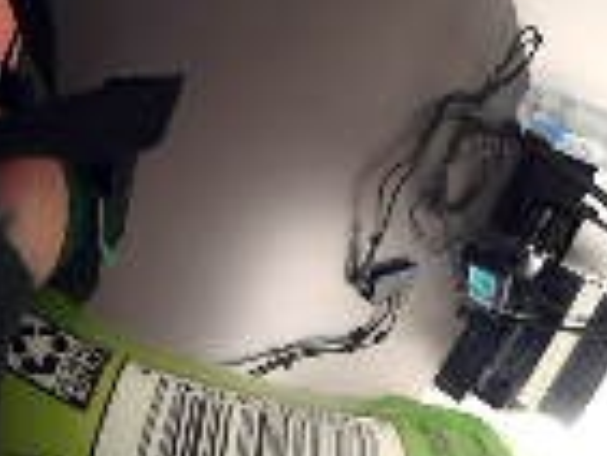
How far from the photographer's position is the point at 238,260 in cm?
28.5

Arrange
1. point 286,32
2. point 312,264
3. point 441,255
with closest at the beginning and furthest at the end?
point 286,32, point 312,264, point 441,255

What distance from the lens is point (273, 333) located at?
331 millimetres

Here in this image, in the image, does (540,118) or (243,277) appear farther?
(540,118)

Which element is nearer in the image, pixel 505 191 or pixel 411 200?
pixel 411 200

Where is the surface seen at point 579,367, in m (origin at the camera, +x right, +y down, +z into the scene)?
(0.871, 0.462, 0.732)

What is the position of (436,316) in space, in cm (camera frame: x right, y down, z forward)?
(23.9, 16.4, 55.6)

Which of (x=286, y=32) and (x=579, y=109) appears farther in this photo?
(x=579, y=109)

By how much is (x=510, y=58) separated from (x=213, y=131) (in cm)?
38.7

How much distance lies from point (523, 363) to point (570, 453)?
1.583 feet

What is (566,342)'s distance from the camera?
772 mm

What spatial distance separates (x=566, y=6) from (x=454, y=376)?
3.414 ft

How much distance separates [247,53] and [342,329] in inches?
12.17

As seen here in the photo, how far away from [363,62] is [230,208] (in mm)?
162

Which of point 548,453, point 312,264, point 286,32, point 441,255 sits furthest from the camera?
point 548,453

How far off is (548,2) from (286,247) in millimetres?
451

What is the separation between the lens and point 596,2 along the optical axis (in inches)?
9.81

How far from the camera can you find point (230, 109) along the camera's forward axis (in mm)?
241

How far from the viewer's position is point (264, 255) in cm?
29.3

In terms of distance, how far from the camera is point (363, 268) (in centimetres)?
37.5

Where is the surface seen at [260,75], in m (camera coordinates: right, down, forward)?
(-0.038, -0.109, 0.241)

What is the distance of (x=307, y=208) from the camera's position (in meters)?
0.302

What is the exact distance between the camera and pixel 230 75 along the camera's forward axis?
0.756 ft
